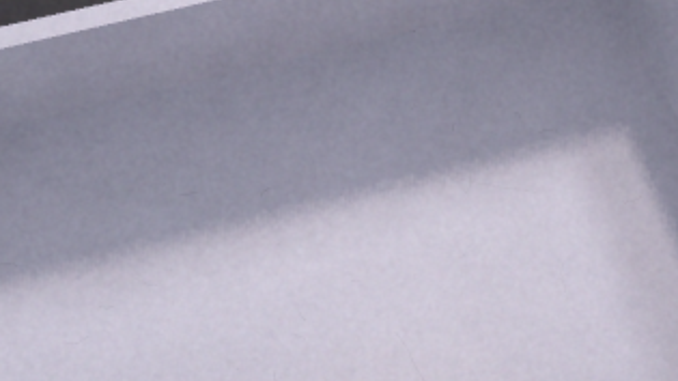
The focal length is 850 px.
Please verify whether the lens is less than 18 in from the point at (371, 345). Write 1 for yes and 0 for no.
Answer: 1
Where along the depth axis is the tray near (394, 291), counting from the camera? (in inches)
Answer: 8.5 in
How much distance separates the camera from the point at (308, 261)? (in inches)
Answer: 8.6 in
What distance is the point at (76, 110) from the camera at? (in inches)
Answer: 9.1 in
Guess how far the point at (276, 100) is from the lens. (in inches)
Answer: 9.3 in
